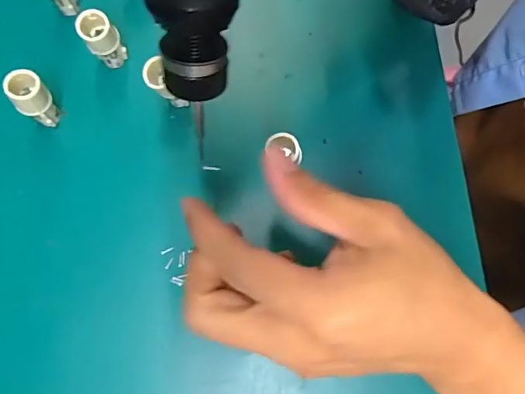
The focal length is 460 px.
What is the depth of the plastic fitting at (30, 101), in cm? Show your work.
Edges: (11, 70), (53, 127)
True size ≈ 4.1 cm
Size in the image = √((53 − 11)² + (127 − 70)²) = 71 px
Distance = focal length × true size ÷ size in the image = 460 × 4.1 ÷ 71 = 26.6 cm
